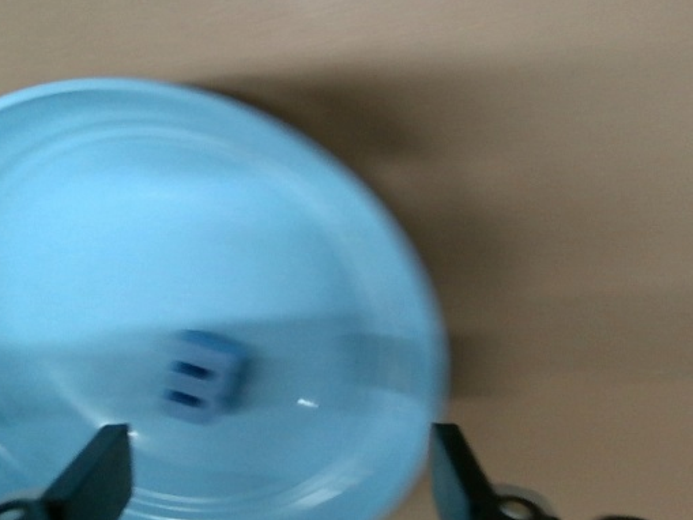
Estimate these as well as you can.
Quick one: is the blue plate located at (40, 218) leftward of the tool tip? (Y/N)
Y
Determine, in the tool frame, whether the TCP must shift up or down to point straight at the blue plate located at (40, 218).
For pointing at the blue plate located at (40, 218), the required vertical shift in gripper coordinates is up.
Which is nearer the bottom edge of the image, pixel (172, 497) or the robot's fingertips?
Pixel (172, 497) is nearer the bottom of the image than the robot's fingertips.
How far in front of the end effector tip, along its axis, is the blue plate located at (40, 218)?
The blue plate located at (40, 218) is 2.4 centimeters ahead.
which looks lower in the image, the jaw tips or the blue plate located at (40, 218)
The jaw tips are lower in the image.
